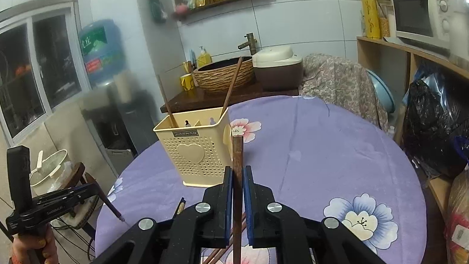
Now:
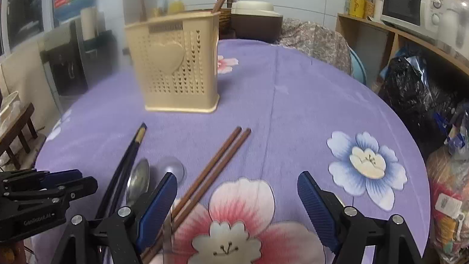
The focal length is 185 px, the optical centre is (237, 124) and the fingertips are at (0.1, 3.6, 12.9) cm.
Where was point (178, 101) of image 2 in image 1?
[207, 180]
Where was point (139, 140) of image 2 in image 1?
[180, 212]
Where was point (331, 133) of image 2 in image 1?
[330, 201]
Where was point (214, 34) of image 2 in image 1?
[225, 131]
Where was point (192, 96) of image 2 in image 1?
[217, 177]
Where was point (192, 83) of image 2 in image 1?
[215, 169]
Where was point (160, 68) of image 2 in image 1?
[188, 159]
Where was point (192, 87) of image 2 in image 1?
[215, 172]
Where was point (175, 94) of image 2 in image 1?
[204, 176]
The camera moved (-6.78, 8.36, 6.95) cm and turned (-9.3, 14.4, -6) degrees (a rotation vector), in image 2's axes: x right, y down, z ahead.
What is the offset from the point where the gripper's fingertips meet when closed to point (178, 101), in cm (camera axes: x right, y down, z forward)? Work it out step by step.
In image 1: (207, 180)
Lens distortion: too large to triangulate
Estimated depth: about 28.9 cm
Right of the camera: about -9.6 cm
Down from the camera: about -3.7 cm
From the fingertips = (right, down, depth) - fingertips = (-9.6, -3.7, 28.9) - (0.1, 3.6, 12.9) = (-9.7, -7.3, 16.0) cm
Between the fingers? no
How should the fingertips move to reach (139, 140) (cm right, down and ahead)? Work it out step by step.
In image 1: (180, 212)
Lens distortion: too large to triangulate
Estimated depth: about 23.7 cm
Right of the camera: about -13.9 cm
Down from the camera: about 2.2 cm
From the fingertips = (right, down, depth) - fingertips = (-13.9, 2.2, 23.7) - (0.1, 3.6, 12.9) = (-14.0, -1.4, 10.8) cm
Between the fingers? no
